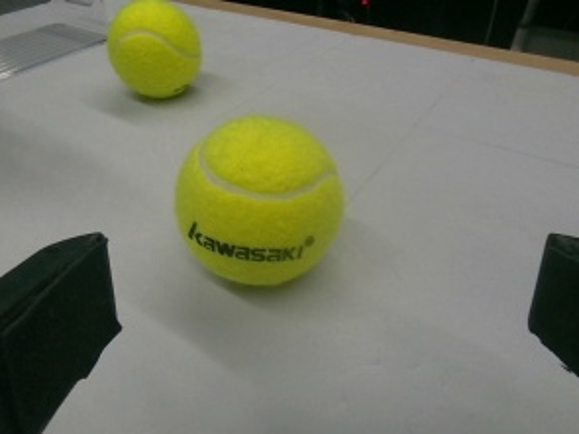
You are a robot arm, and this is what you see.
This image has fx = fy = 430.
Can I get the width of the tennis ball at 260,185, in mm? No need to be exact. 62mm
